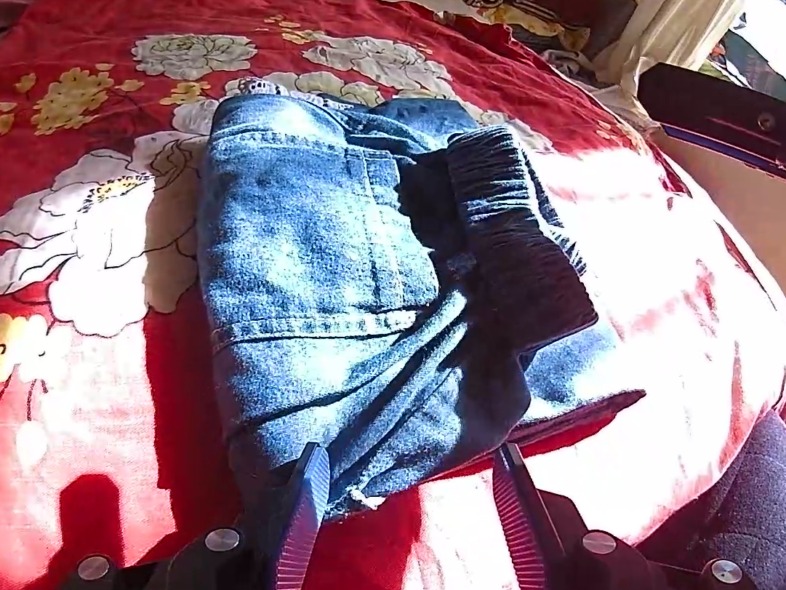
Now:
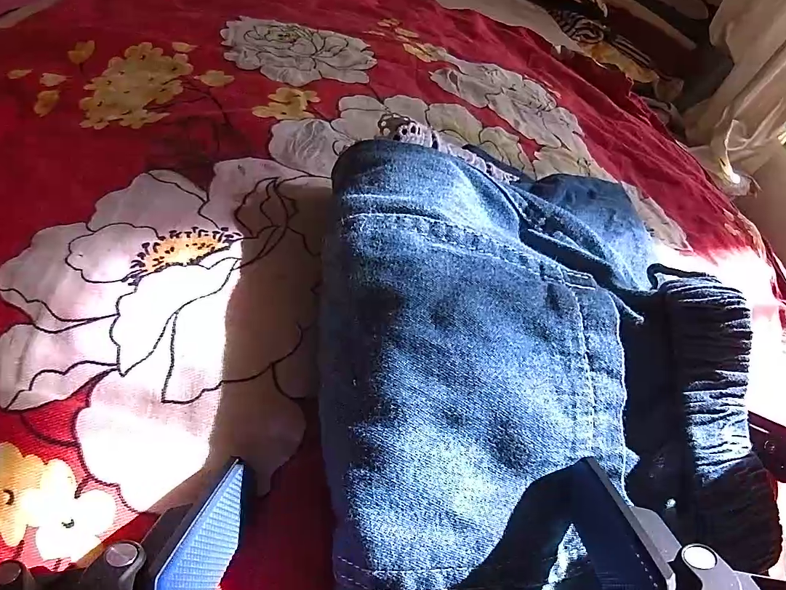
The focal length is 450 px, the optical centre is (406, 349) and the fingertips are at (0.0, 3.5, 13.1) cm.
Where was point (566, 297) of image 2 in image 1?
[358, 167]
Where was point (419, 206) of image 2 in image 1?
[256, 126]
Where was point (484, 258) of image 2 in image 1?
[297, 148]
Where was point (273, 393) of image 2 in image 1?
[176, 255]
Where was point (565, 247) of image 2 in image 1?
[376, 138]
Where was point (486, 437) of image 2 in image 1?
[293, 238]
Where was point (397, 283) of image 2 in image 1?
[235, 168]
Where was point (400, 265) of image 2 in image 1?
[238, 159]
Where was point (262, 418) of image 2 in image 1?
[170, 270]
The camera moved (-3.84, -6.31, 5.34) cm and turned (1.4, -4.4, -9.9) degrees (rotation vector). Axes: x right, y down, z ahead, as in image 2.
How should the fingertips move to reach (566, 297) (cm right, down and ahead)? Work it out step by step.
In image 1: (358, 167)
Lens distortion: small
With the camera's turn undone = (358, 167) rotated by (-1.4, 4.4, 9.9) degrees = (423, 178)
Shift in x = 423 - 566 = -143 px
Pixels from centre = 423 - 406 = 17 px
Depth = (focal length · move right - pixels from centre · move ahead) / shift = (450 · (-3.84) - 17 · 5.34) / (-143) = (-1728 - 90.78) / (-143) = -1818.78 / (-143) = 12.7 cm
Right of the camera ≈ 4.7 cm
Down from the camera ≈ -1.5 cm
Offset = (right, down, depth) - fingertips = (4.7, -1.5, 12.7) - (0.0, 3.5, 13.1) = (4.7, -5.0, -0.4) cm
Is that point where the fingertips would close? no
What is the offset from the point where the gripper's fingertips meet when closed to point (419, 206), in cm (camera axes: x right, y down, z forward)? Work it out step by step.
In image 1: (256, 126)
Lens distortion: too large to triangulate
Depth ≈ 12.8 cm
Right of the camera = (x - centre x) · depth / focal length = (419 - 406) · 12.8 / 450 = 0.4 cm
Down from the camera = (y - centre y) · depth / focal length = (206 - 349) · 12.8 / 450 = -4.1 cm
Offset = (right, down, depth) - fingertips = (0.4, -4.1, 12.8) - (0.0, 3.5, 13.1) = (0.4, -7.6, -0.3) cm
Is that point where the fingertips would close? no
